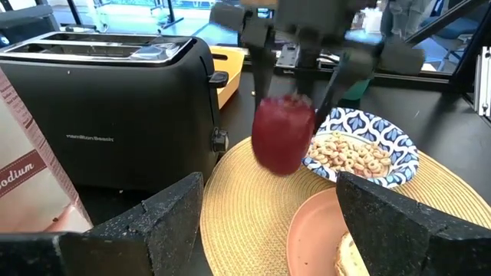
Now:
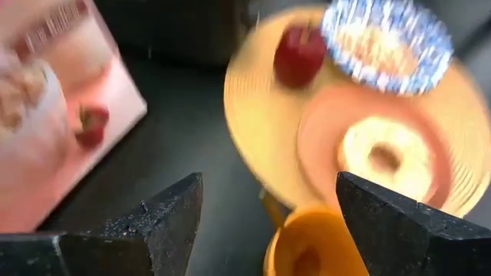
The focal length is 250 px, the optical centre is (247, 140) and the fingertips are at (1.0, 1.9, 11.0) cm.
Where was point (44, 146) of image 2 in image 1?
out of view
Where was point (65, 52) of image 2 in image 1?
[9, 208]
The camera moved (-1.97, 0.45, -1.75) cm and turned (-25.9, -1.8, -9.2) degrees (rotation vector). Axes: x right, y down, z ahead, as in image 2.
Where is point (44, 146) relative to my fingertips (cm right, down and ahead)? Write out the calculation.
Match in image 1: out of view, so can't triangulate
Depth by eye ~ 21.5 cm
Right of the camera ~ -17.8 cm
Down from the camera ~ 0.5 cm
Offset = (right, down, depth) - fingertips = (-17.8, 0.5, 21.5) - (1.0, 1.9, 11.0) = (-18.8, -1.4, 10.5) cm
If I closed now, would that point be between the fingertips? no
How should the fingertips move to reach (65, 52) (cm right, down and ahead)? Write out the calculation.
Match in image 1: (9, 208)
Lens distortion: small
With the camera's turn undone = (9, 208) rotated by (25.9, 1.8, 9.2) degrees = (22, 55)
Parallax in x = 22 - 65 = -43 px
Pixels from centre = 22 - 247 = -225 px
Depth = (focal length * move right - pixels from centre * move ahead) / parallax = (250 * (-1.97) - (-225) * (-1.75)) / (-43) = (-492.5 - 393.75) / (-43) = -886.25 / (-43) = 20.6 cm
Right of the camera ~ -15.3 cm
Down from the camera ~ -7.4 cm
Offset = (right, down, depth) - fingertips = (-15.3, -7.4, 20.6) - (1.0, 1.9, 11.0) = (-16.3, -9.3, 9.6) cm
If I closed now, would that point be between the fingertips? no
